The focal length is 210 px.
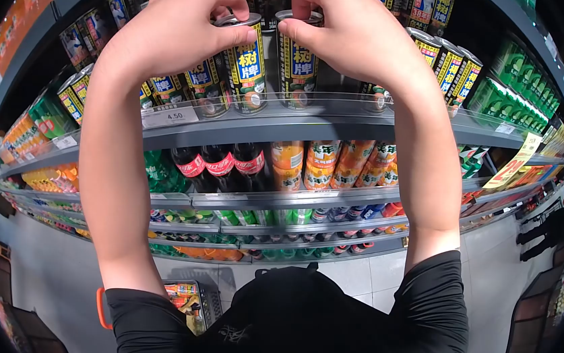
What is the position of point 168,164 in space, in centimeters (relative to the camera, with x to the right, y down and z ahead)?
(-27.0, -2.7, 43.7)

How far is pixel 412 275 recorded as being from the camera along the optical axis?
0.219 metres

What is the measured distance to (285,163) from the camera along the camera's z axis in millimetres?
398

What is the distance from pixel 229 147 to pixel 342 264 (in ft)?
4.799

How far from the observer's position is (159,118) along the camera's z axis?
0.260m

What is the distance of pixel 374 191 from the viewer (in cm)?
51.8

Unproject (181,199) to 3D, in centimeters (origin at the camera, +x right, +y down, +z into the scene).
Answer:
(-27.4, 6.4, 51.6)

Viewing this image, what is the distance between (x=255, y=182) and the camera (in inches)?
18.78

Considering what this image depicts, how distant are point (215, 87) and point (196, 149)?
0.576ft

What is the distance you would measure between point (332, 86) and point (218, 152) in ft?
0.794

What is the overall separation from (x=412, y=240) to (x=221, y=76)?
1.161 ft

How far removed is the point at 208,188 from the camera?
490 mm

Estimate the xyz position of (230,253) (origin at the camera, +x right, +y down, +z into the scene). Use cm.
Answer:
(-32.1, 48.6, 121.9)

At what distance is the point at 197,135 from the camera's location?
0.930ft

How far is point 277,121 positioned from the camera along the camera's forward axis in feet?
0.914

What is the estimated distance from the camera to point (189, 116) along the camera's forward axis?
0.861 ft
